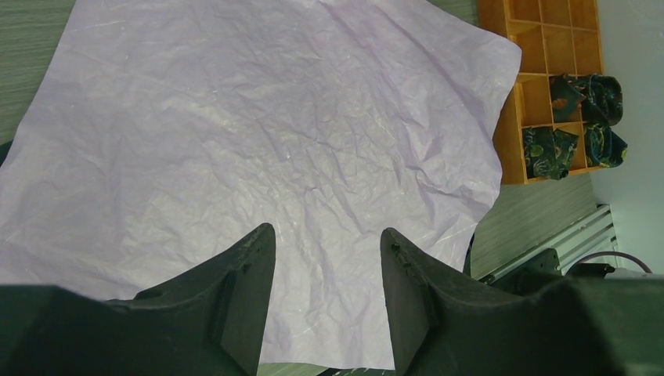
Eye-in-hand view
**Question:** Who is nearer to the camera, the surface at (x=40, y=151) or the surface at (x=659, y=122)? Answer in a sentence.
**Answer:** Between the surface at (x=40, y=151) and the surface at (x=659, y=122), the one that comes first in depth is the surface at (x=40, y=151).

**Question:** Estimate depth: the surface at (x=59, y=179). Roughly is fine. Answer in a sentence.
**Answer:** The estimated depth of the surface at (x=59, y=179) from the camera is 31 centimetres.

**Question:** Quick check: how far is the surface at (x=19, y=135) from the surface at (x=124, y=309)? Roughly is fine. Answer in a sentence.
**Answer:** The real-world distance between the surface at (x=19, y=135) and the surface at (x=124, y=309) is approximately 36 centimetres.

**Question:** Relative to the camera, is the surface at (x=243, y=319) nearer than the surface at (x=19, y=135)? Reply YES or NO.
**Answer:** YES

**Question:** The surface at (x=124, y=309) vs the surface at (x=120, y=48): is the first one nearer the camera? Reply YES or NO.
**Answer:** YES

**Question:** How far is the surface at (x=59, y=179) away from the surface at (x=243, y=319)? Roughly is fine. Answer in a sentence.
**Answer:** In the real scene, the surface at (x=59, y=179) and the surface at (x=243, y=319) are separated by 31 centimetres, point to point.

